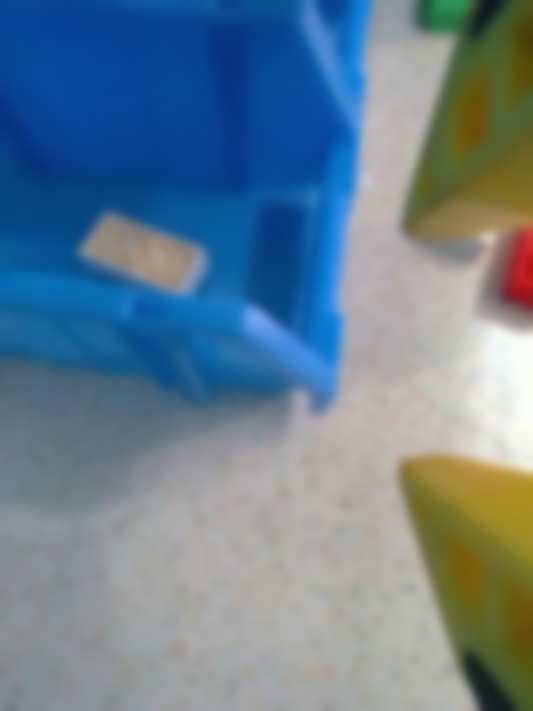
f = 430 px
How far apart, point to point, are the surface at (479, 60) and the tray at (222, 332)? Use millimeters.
87 mm
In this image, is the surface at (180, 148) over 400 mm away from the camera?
no
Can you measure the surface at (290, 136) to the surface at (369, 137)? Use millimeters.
102 mm
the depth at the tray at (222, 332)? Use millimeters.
128 mm
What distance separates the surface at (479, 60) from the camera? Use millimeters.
60 mm
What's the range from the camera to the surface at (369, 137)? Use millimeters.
299 mm
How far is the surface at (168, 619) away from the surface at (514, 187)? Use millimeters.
217 mm
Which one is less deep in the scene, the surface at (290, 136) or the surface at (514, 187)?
the surface at (514, 187)
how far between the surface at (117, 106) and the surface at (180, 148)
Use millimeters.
38 mm
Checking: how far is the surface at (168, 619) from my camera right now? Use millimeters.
199 mm
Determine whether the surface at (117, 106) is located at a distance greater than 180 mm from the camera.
yes
